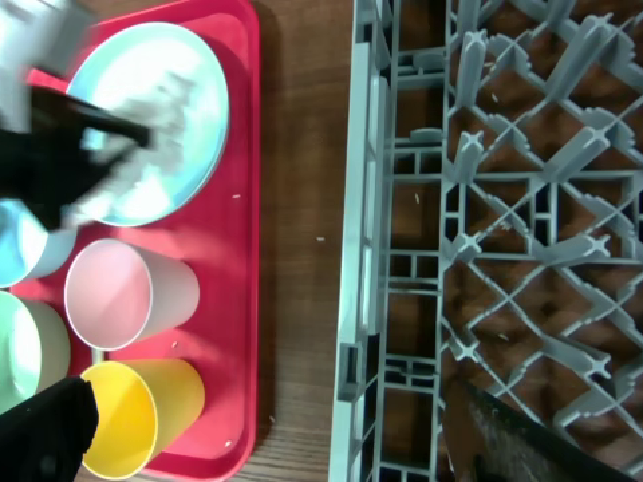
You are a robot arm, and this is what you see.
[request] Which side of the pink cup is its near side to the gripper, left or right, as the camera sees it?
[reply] right
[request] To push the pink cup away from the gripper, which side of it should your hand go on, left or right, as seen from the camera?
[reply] right
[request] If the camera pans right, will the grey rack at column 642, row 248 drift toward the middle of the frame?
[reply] yes
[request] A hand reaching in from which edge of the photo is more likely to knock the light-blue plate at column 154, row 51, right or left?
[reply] left
